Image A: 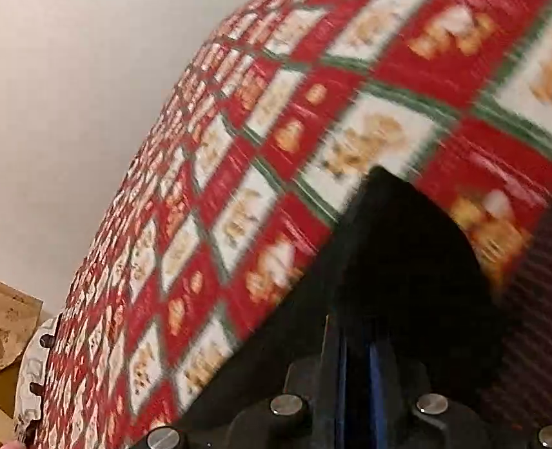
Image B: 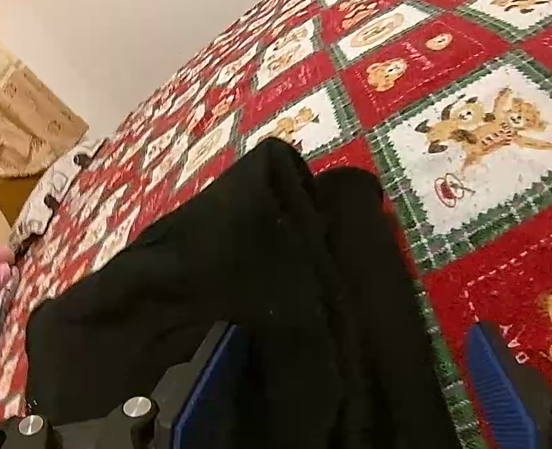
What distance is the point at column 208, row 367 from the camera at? The depth is 9.6cm.
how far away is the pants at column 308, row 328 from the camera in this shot Looks like 12.7cm.
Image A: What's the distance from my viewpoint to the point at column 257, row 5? That's 91.2cm.
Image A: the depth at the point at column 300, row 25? It's about 50.6cm away.
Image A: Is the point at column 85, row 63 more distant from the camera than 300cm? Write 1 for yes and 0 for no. 0
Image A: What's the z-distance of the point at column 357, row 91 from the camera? Around 28.5cm.
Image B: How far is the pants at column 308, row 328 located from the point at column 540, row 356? roughly 7.4cm
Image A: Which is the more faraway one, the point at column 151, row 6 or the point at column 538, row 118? The more distant is the point at column 151, row 6.
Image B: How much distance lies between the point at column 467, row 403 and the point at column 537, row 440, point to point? Close to 4.8cm.
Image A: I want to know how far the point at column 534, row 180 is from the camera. Maybe 13.6cm.
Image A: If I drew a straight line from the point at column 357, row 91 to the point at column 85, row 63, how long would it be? Around 235.6cm.
